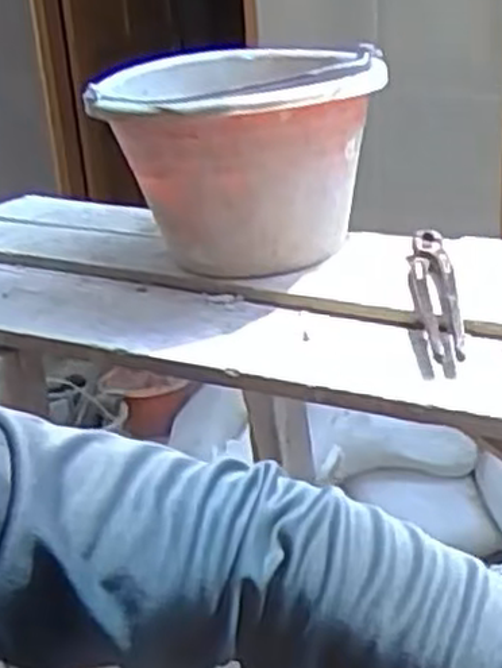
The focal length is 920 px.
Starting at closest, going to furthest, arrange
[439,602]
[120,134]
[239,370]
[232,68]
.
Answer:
[439,602] < [239,370] < [120,134] < [232,68]

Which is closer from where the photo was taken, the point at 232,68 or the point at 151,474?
the point at 151,474

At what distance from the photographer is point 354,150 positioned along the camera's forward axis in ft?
2.548

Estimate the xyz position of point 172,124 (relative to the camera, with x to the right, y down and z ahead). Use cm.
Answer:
(-5.8, -16.0, 72.8)

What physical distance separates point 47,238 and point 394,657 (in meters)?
0.686

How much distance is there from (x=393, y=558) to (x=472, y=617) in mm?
41

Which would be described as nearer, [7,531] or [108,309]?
[7,531]

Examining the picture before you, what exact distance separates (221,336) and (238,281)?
3.35 inches

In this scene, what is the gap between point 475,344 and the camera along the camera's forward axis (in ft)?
2.188

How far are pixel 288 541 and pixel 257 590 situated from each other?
0.95 inches

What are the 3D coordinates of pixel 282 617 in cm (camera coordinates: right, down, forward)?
(1.3, 11.6, 37.5)

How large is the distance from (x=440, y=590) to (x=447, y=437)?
695 mm

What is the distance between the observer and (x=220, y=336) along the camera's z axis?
2.385 ft

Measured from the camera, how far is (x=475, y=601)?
36.6 centimetres

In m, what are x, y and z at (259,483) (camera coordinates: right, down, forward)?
(0.005, 0.066, 0.409)

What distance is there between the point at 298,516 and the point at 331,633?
0.050m

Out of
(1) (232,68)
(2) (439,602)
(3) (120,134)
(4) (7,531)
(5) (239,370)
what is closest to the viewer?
(4) (7,531)

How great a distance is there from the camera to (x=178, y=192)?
77.4cm

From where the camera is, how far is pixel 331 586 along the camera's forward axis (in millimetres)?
378

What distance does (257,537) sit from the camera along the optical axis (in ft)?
1.261

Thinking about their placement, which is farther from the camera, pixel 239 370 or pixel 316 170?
pixel 316 170

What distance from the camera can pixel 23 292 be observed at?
2.817 ft

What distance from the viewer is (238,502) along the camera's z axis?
1.297 feet
